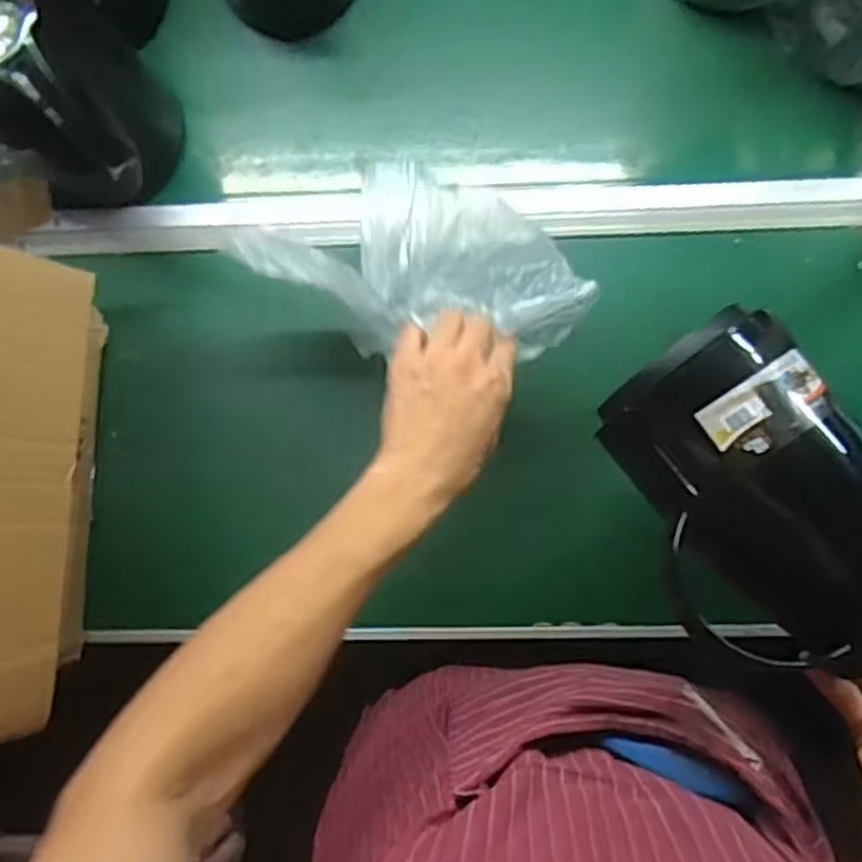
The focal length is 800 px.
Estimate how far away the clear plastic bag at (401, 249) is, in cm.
58.2
